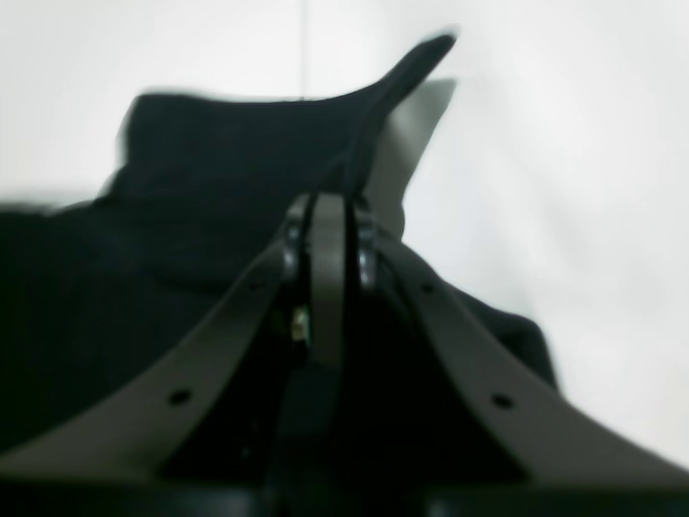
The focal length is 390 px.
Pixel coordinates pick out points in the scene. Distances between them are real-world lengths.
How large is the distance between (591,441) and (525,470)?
0.47 inches

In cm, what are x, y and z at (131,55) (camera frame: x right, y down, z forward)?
(-14.8, -14.1, 27.0)

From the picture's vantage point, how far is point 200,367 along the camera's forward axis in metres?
0.064

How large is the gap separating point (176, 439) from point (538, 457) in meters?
0.046

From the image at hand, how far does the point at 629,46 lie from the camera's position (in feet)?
0.761

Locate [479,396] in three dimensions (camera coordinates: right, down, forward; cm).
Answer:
(2.0, 2.1, 5.9)

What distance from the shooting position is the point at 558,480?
4.5 centimetres

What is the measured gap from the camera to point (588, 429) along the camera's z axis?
0.176 ft

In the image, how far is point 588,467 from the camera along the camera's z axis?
0.155 feet

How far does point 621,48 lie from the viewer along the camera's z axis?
0.232 m

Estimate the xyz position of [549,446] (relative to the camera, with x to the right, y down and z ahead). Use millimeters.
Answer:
(26, 24, 50)

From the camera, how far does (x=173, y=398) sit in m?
0.059

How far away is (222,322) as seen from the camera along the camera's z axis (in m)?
0.075

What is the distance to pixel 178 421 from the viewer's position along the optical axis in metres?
0.053
